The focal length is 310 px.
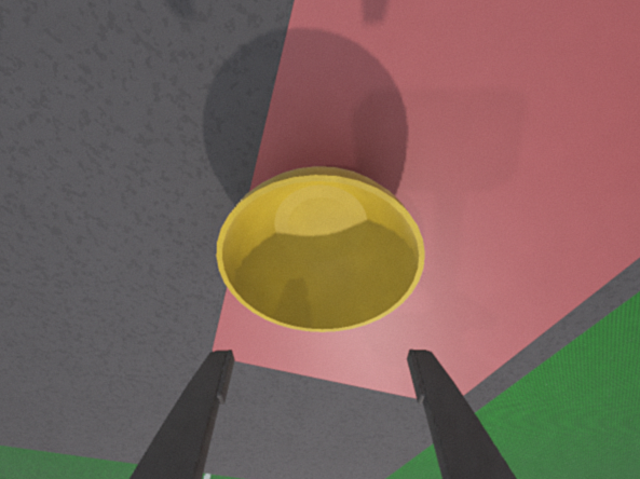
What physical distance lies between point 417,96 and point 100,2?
0.157m

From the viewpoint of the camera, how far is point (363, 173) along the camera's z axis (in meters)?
0.187

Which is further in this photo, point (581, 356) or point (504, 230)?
point (581, 356)

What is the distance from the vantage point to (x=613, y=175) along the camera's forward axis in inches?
7.31

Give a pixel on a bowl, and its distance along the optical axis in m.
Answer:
(321,250), 0.220 m

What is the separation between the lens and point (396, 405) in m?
0.363

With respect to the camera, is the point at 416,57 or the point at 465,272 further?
the point at 465,272

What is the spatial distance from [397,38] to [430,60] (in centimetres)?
2.0

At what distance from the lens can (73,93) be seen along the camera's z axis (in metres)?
0.162

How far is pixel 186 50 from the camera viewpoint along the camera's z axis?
14.9cm

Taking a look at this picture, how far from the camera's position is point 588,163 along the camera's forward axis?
0.595 ft

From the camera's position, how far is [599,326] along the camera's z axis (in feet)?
4.784

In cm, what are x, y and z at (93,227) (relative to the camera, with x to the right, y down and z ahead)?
(-16.1, -0.9, 21.6)

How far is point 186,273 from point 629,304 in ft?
6.066

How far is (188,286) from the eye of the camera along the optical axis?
0.251 metres

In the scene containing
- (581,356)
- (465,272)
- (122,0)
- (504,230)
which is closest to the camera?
(122,0)

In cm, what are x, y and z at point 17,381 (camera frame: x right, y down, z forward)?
(-34.5, 16.2, 35.0)

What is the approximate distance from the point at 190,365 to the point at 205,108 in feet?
0.870
